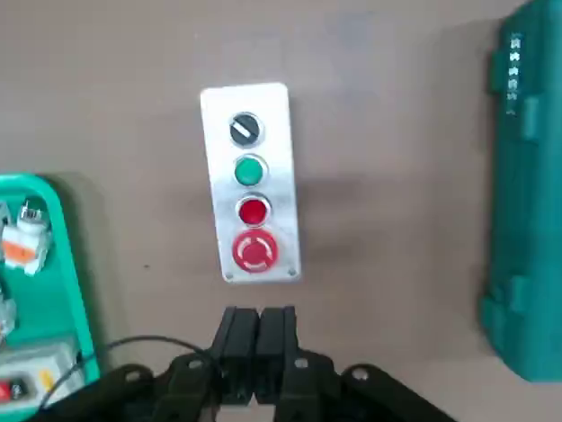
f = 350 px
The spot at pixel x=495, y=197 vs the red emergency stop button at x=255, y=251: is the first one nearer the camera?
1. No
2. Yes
1
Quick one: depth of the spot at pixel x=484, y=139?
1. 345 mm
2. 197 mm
1
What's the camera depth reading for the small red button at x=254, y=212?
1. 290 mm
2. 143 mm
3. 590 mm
1
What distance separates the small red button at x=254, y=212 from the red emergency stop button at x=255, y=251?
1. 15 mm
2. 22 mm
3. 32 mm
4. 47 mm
3
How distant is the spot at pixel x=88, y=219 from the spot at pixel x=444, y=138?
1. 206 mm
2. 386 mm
2
